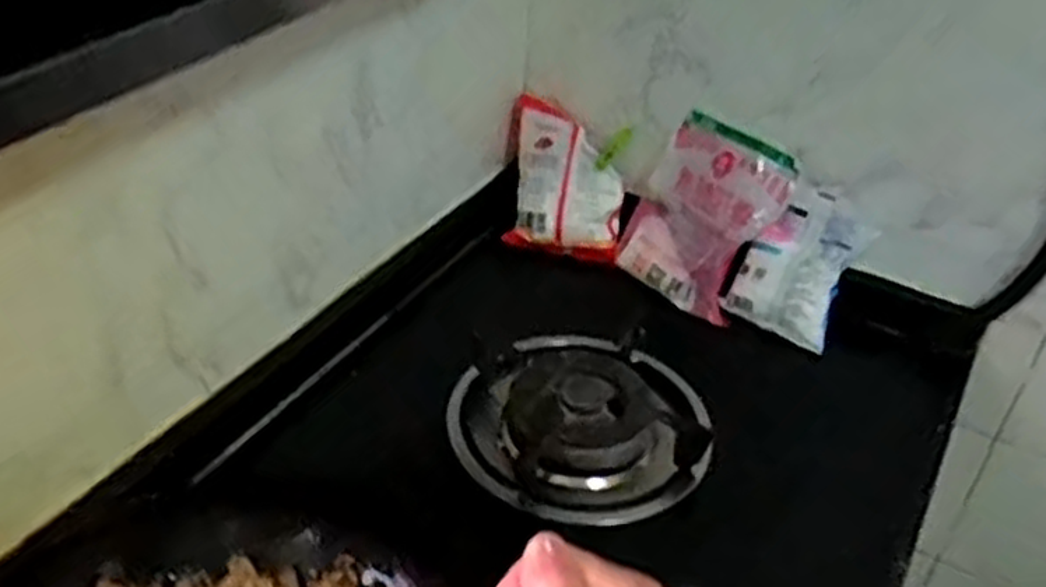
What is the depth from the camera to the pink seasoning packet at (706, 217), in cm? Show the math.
Edge pixels: (748, 133), (664, 296)
Physical span across the line of sight ≈ 20.4 cm
Span in the image = √((748 - 664)² + (296 - 133)²) = 183 px
Focal length ≈ 980 px
Distance = focal length · physical span / span in the image = 980 · 20.4 / 183 = 109.2 cm
